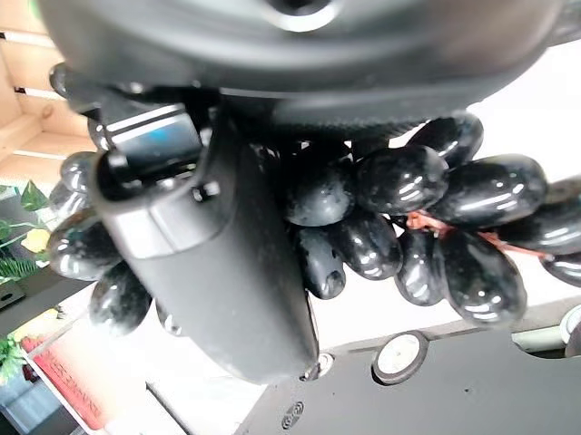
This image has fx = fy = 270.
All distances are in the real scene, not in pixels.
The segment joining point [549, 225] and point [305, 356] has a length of 0.09 m.
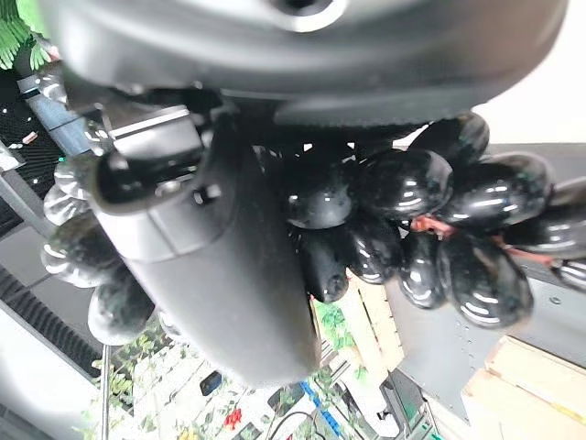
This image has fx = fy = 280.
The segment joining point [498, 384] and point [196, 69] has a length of 0.55 m.
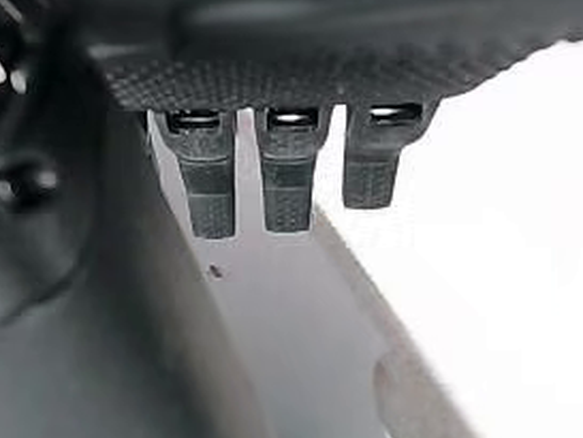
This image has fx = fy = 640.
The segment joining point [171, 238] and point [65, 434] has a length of 0.03 m.
